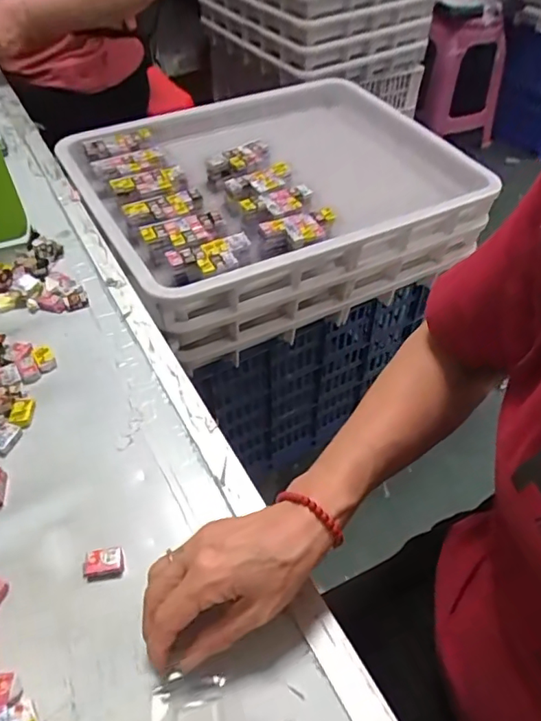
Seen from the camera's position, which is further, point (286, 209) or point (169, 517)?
point (286, 209)

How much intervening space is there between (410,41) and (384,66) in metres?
0.115

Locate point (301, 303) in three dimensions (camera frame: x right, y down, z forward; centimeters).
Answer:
(4.8, -8.8, 81.2)

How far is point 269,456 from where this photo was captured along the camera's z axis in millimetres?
1199

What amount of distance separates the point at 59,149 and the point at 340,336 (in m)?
0.629

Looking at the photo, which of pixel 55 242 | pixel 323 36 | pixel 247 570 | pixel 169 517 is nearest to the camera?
pixel 247 570

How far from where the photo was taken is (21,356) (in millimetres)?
514

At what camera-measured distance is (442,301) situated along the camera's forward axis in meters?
0.378

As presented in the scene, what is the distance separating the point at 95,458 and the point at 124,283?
23.4 cm

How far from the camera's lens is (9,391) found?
48.0 centimetres

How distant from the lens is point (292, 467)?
123.2 cm

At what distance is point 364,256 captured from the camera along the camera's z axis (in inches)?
31.76

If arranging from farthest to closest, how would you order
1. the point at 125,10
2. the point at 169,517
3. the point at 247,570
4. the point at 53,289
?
the point at 125,10, the point at 53,289, the point at 169,517, the point at 247,570

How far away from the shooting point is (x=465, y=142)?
7.564ft

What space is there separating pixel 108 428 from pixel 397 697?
0.313 metres

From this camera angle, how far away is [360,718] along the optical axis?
323 millimetres

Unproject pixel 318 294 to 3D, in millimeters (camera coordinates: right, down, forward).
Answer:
(75, -103, 818)

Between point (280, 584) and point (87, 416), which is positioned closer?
point (280, 584)

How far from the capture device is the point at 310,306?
827 mm

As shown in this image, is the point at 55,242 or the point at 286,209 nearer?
the point at 55,242

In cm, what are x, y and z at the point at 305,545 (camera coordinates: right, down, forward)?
(2.1, 11.3, 32.2)

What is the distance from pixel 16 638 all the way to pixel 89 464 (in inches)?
5.30

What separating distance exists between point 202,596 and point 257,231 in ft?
1.910
